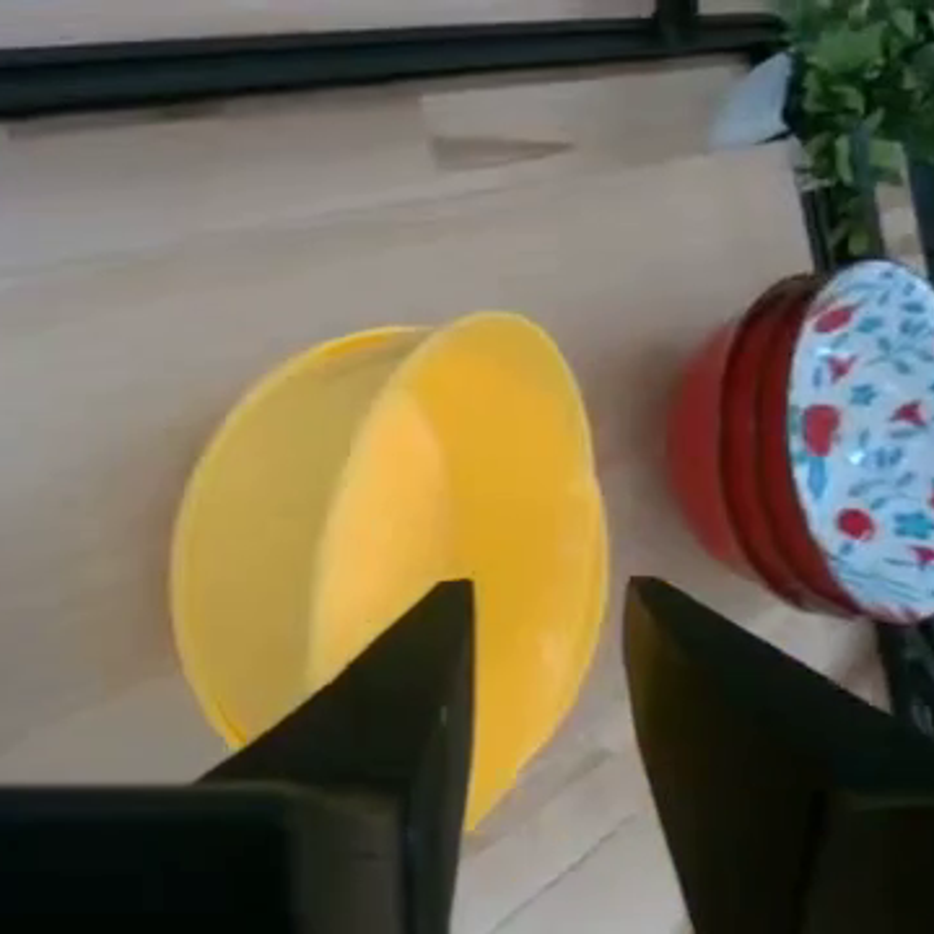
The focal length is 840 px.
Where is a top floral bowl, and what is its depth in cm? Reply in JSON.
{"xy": [886, 398], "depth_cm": 32.1}
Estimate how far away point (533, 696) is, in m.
0.220
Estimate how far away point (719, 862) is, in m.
0.076
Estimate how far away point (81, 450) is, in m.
0.206
